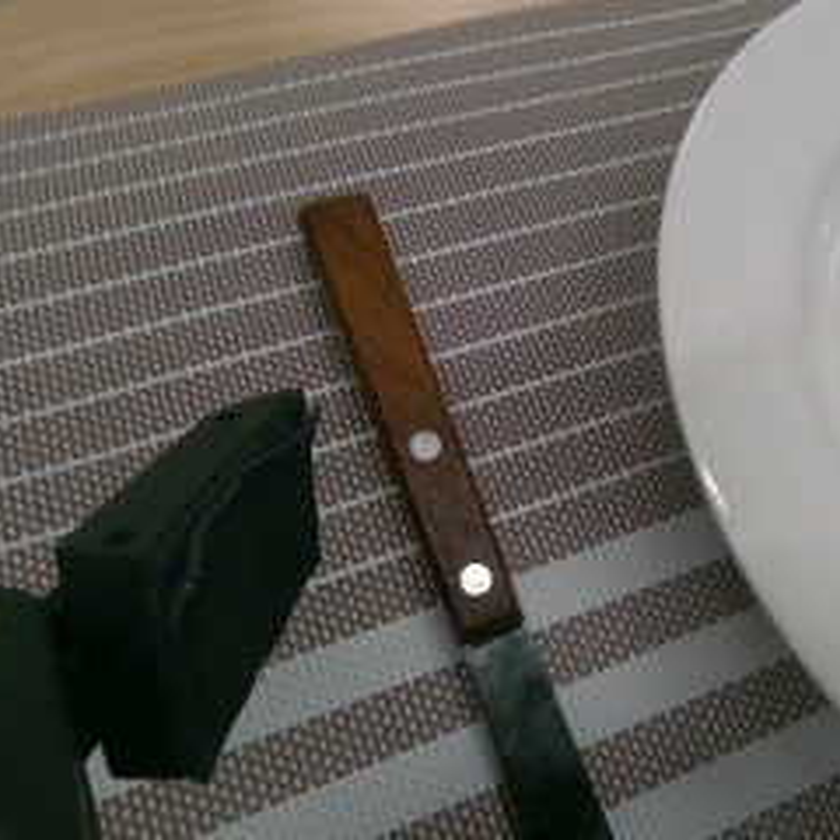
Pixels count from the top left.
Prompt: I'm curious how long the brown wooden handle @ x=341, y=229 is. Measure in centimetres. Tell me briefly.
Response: The physical length of the brown wooden handle @ x=341, y=229 comes to roughly 10cm.

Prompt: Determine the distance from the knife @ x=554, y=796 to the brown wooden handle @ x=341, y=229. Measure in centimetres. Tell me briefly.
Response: The actual distance between the knife @ x=554, y=796 and the brown wooden handle @ x=341, y=229 is close to 12cm.

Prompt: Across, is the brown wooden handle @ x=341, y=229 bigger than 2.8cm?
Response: No

